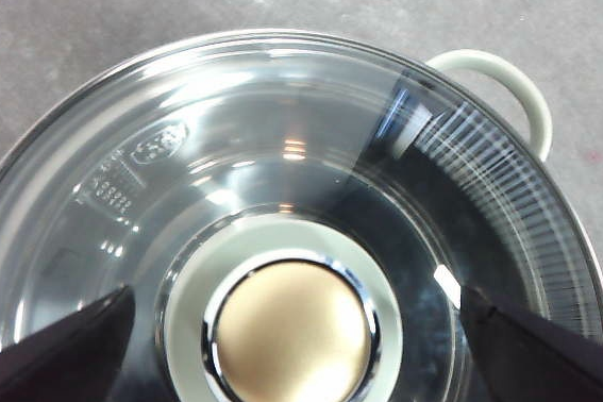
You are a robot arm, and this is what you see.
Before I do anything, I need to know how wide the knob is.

Roughly 1.7 in

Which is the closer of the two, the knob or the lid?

The knob

